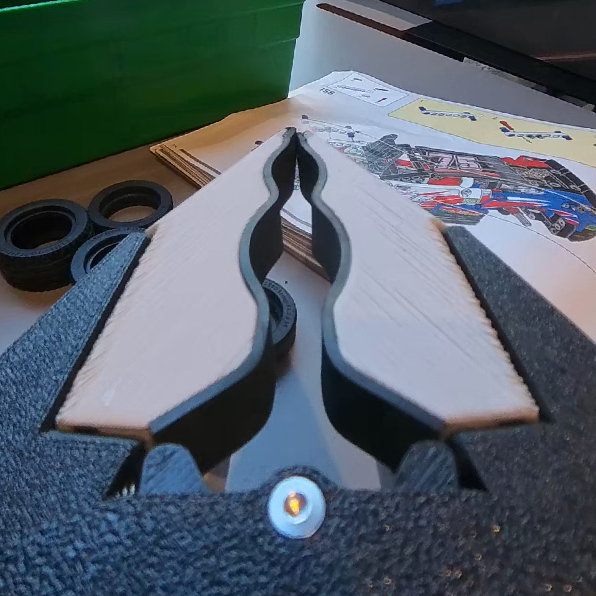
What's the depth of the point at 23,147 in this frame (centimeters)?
27.1 cm.
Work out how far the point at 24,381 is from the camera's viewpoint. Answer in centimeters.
7.3 cm.
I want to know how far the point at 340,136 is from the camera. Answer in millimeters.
309 mm.
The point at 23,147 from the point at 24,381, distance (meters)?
0.250 m.
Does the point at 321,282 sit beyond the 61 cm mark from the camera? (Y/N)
N.
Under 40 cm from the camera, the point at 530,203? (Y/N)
Y.
